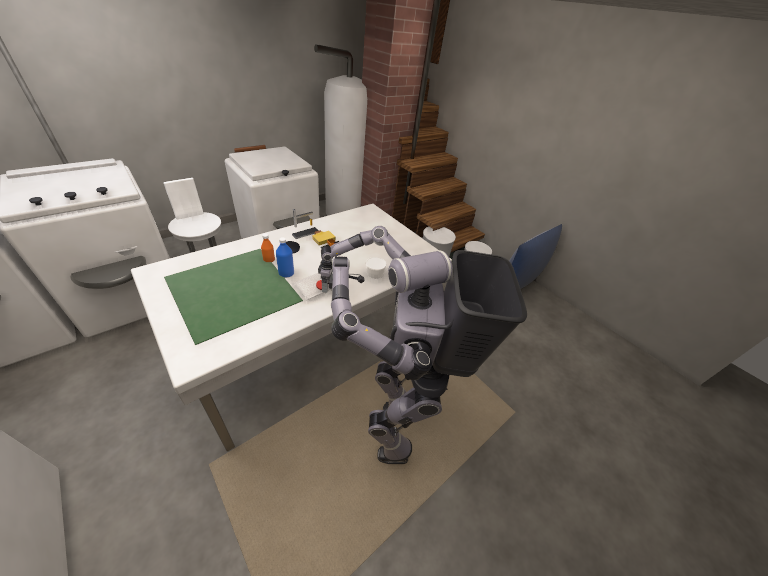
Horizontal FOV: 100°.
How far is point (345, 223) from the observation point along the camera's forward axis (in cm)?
238.4

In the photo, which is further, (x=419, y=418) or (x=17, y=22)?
(x=17, y=22)

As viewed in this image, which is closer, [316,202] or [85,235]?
[85,235]

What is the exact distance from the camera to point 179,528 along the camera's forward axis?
162.8cm

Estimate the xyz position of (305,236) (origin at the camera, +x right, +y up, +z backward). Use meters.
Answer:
(-0.537, 0.352, -2.201)

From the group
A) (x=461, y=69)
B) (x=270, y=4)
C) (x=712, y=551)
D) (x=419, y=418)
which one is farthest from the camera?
(x=461, y=69)

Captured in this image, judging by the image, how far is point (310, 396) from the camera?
7.330 feet

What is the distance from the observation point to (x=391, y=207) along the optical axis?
389.9 cm

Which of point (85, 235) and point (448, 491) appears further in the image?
point (85, 235)

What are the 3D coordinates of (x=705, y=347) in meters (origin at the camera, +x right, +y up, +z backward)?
(2.550, -0.472, -2.552)

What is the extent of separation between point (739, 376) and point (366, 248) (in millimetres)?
3438

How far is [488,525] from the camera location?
5.843 ft

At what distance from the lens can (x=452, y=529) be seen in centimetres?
174.9

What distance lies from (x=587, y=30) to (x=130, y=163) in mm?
3922

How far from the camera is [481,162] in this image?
11.524 ft

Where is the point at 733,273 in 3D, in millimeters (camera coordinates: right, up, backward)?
(2474, 103, -2277)

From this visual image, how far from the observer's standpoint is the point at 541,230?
10.688 ft

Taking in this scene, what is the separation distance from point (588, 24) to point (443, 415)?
307.5cm

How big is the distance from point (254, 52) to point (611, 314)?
4.130 metres

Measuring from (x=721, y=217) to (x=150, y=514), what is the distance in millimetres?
3946

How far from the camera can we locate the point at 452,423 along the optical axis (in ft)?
7.189

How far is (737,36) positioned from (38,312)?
15.233ft

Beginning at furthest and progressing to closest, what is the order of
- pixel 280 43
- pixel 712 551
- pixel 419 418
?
pixel 280 43, pixel 712 551, pixel 419 418
